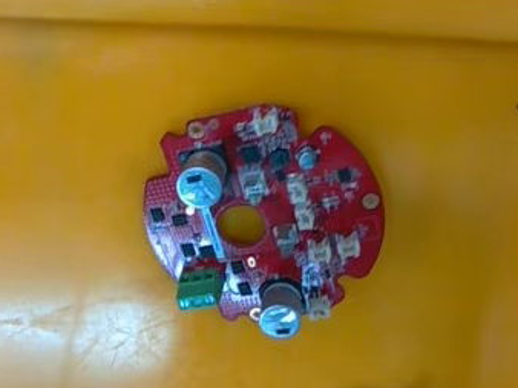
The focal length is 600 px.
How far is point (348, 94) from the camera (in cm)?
22.3
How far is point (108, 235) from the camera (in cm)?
23.7
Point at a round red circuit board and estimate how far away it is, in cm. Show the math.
Position in the image: (319, 209)
Edge pixels: (144, 215), (382, 209)
Span in pixels = sqrt((382 - 144)^2 + (215 - 209)^2) = 238 px
Physical span ≈ 9.0 cm
Distance = focal length * physical span / span in pixels = 600 * 9.0 / 238 = 22.7 cm
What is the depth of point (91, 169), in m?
0.226
